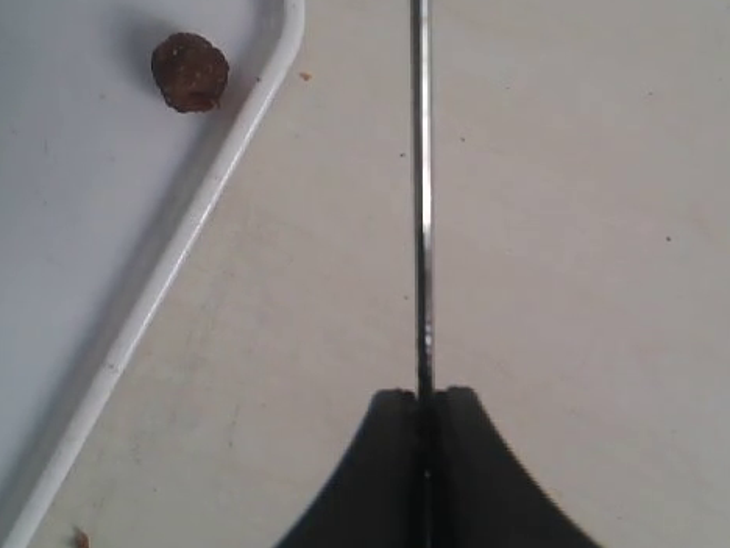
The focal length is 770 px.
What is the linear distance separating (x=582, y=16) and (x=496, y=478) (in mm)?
196

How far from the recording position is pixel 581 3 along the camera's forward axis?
0.244m

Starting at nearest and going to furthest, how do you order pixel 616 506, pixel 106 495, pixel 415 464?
pixel 415 464, pixel 616 506, pixel 106 495

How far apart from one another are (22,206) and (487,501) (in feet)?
0.739

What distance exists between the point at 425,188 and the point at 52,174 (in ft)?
0.408

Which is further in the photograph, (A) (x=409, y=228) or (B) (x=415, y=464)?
(A) (x=409, y=228)

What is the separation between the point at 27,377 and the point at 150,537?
0.066 metres

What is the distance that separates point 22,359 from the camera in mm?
264

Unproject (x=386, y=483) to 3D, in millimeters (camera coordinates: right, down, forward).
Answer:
(2, 24, 89)

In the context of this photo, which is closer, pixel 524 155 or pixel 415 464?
pixel 415 464

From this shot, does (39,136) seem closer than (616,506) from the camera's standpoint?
No

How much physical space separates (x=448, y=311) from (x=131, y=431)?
111 mm

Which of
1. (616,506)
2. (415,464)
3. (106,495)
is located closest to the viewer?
(415,464)

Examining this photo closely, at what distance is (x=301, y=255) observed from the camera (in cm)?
25.4

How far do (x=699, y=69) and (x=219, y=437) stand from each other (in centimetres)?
19.5

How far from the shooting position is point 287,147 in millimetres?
255

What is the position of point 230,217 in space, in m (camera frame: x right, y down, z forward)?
(-0.045, -0.019, 0.257)

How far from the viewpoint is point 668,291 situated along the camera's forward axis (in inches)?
9.42

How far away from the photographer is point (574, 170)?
0.243 metres

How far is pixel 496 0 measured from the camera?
0.811 feet

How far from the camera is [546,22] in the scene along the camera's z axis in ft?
0.804

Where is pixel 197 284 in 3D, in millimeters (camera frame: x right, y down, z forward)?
(-55, 3, 258)

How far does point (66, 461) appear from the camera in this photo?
25.4cm
